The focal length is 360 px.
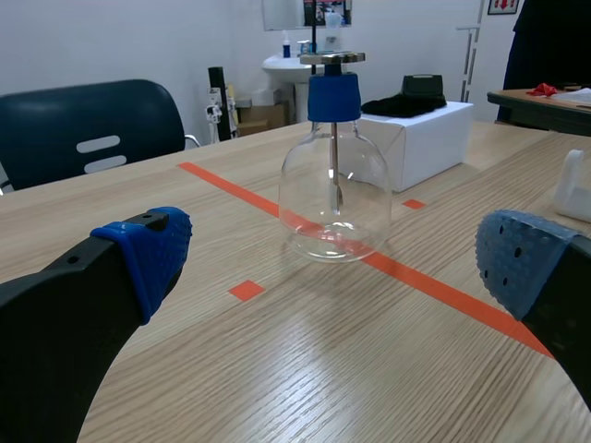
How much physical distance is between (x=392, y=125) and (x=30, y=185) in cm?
74.4

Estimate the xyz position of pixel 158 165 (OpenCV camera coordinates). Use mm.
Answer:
(-212, -95, 549)

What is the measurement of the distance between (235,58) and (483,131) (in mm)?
2237

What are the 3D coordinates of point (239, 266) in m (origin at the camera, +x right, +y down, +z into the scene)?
(-0.049, 0.032, 0.301)

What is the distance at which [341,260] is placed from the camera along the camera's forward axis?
0.285 meters

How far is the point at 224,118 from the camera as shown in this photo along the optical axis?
1919mm

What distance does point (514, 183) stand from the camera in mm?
431

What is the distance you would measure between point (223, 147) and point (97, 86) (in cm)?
47.0

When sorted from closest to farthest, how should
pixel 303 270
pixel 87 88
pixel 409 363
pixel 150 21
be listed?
pixel 409 363 < pixel 303 270 < pixel 87 88 < pixel 150 21

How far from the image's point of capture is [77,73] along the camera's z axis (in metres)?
1.752

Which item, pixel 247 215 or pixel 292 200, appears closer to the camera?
pixel 292 200

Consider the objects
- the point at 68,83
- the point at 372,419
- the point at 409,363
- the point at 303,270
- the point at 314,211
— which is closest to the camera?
the point at 372,419

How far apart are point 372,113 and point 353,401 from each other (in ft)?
1.161

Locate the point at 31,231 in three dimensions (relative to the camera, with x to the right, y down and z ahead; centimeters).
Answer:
(-27.8, 0.3, 37.4)

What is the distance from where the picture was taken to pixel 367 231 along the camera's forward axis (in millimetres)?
276

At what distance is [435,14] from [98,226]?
264.5cm

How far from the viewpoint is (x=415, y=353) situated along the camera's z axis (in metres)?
0.213

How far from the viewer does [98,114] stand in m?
0.843

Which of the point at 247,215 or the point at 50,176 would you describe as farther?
the point at 50,176

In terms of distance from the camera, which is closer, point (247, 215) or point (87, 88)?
point (247, 215)

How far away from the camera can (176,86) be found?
86.10 inches

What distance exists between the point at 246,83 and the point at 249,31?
0.335 m

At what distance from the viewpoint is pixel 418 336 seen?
22.5 centimetres
